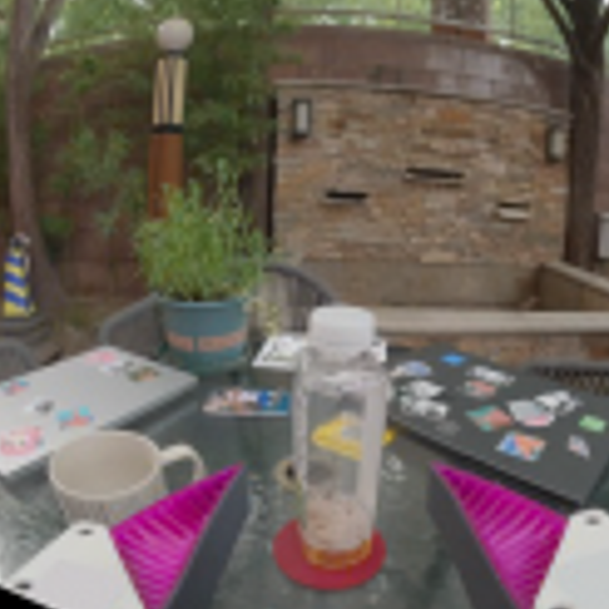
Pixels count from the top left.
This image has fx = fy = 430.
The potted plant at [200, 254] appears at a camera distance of 62 cm.
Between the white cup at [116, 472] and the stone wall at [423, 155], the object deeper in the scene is the stone wall.
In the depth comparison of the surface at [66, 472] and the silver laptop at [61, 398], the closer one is the surface at [66, 472].
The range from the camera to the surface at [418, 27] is 294 cm.
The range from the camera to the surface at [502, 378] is 56 cm.
